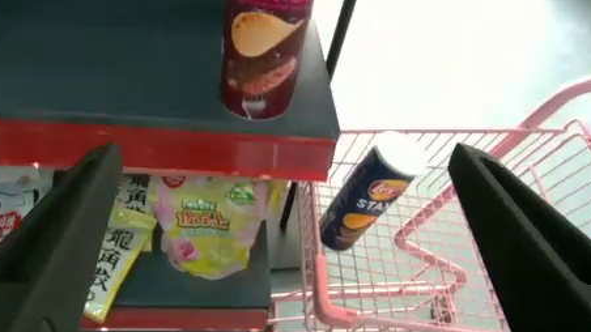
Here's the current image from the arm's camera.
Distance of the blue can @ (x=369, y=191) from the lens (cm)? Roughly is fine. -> 56 centimetres
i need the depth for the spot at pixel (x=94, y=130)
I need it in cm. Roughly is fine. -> 33 centimetres
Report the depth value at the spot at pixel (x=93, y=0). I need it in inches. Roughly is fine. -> 17 inches
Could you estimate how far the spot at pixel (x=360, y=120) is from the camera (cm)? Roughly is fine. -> 189 centimetres
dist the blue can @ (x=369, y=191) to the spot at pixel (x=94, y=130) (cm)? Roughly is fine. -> 35 centimetres
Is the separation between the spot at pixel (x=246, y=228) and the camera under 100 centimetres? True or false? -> true
